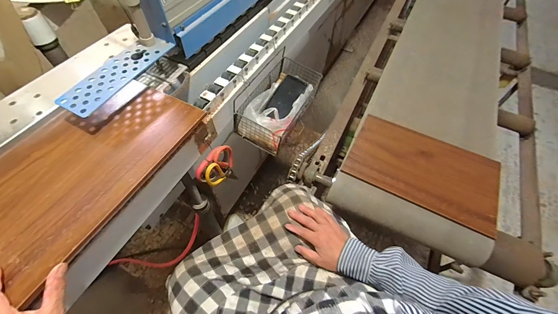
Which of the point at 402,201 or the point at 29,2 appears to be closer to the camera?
the point at 402,201

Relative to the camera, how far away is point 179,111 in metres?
0.500

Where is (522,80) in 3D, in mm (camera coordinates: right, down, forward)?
(1100, -344, 1142)

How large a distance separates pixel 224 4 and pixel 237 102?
250 mm

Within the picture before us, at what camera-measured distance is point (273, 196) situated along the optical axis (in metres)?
0.671

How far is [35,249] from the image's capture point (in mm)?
352

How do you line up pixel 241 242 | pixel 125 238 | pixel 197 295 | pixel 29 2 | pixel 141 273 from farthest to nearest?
pixel 141 273, pixel 29 2, pixel 241 242, pixel 197 295, pixel 125 238

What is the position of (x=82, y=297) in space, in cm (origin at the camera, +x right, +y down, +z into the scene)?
(-82.6, 59.1, 106.6)

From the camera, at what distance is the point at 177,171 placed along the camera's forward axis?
53.0 centimetres

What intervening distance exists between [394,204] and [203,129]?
0.514 m

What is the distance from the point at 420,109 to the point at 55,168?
100.5 centimetres

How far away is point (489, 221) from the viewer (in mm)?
625

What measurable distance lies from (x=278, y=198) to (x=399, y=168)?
350 millimetres

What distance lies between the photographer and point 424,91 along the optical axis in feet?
2.944

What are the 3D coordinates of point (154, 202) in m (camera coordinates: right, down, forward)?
(-0.248, 0.092, 0.504)

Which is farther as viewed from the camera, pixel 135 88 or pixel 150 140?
pixel 135 88

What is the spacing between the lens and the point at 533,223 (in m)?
0.701

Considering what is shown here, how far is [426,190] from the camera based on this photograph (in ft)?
2.192

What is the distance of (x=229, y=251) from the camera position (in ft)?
1.907

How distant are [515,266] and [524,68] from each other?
97.6 cm

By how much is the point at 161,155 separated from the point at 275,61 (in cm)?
43.8

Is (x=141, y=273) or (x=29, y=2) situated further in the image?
(x=141, y=273)

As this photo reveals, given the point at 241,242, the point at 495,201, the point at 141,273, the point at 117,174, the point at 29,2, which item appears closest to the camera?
the point at 117,174
